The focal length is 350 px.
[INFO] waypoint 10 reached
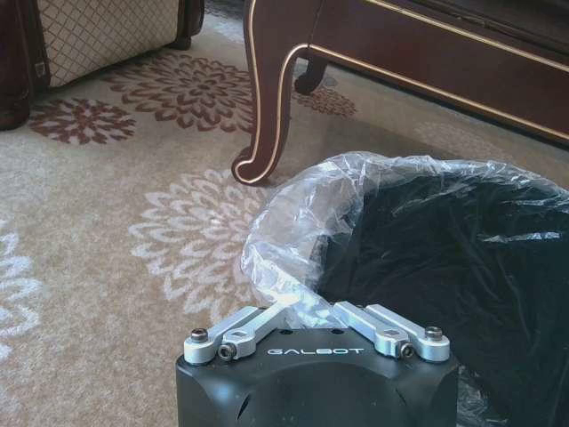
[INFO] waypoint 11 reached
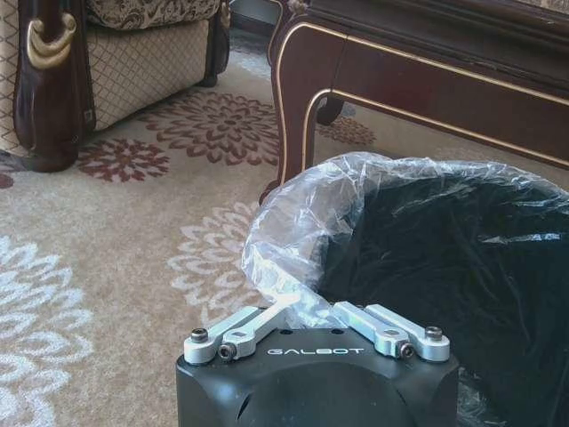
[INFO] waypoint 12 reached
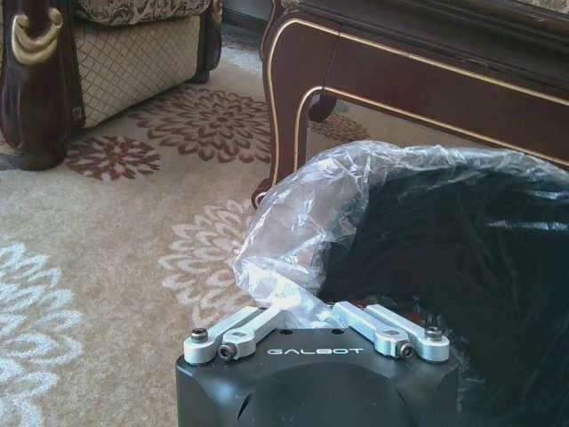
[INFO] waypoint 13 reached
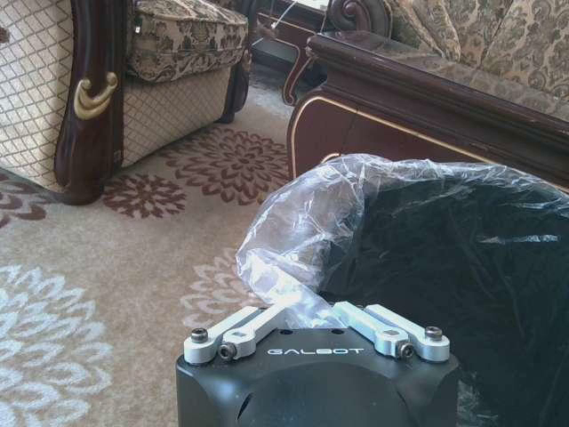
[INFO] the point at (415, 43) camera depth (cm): 166.5
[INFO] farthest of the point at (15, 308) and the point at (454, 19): point at (454, 19)
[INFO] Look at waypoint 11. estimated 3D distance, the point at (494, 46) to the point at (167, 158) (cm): 75.1
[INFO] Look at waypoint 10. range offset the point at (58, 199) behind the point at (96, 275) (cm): 9.2
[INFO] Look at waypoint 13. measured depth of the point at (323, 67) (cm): 64.3
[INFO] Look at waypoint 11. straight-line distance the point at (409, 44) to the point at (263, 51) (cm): 175.9
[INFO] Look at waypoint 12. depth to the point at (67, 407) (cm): 41.9
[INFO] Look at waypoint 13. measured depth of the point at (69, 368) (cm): 53.3
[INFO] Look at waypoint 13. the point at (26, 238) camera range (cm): 71.5
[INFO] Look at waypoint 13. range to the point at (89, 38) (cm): 65.8
